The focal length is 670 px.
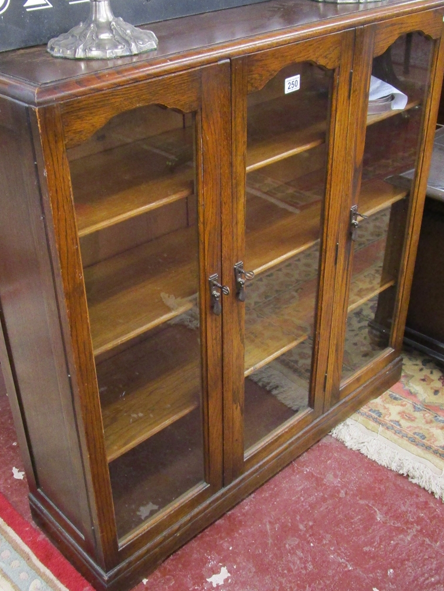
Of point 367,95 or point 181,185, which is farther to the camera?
point 367,95

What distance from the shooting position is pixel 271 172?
1.69 metres

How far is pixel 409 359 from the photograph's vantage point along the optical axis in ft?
8.46

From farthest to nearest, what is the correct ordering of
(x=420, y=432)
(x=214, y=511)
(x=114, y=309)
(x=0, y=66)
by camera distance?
(x=420, y=432) > (x=214, y=511) > (x=114, y=309) > (x=0, y=66)

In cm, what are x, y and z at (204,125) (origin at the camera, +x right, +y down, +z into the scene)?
(-4, -35, 137)

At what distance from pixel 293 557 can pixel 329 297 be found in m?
0.73

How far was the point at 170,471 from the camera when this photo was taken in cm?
180

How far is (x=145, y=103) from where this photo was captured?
1246 millimetres

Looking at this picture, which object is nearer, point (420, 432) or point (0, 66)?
point (0, 66)

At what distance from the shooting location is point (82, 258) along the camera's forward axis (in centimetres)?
131

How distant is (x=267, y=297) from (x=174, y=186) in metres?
0.56

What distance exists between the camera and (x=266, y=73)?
145 centimetres

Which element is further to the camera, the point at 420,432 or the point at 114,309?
the point at 420,432

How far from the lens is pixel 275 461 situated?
203cm

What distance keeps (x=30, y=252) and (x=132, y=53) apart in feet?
1.43

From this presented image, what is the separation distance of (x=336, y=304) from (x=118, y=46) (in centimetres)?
104

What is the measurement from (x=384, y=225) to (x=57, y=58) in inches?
47.7

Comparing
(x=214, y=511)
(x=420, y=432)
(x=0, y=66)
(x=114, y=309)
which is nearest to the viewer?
(x=0, y=66)

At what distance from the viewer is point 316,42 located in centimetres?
152

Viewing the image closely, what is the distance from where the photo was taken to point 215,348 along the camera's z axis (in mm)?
1660

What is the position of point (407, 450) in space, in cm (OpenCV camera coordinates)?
(60, 50, 215)

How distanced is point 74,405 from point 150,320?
25 centimetres

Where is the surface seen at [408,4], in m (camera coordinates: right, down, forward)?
(0.48, -0.75, 1.70)
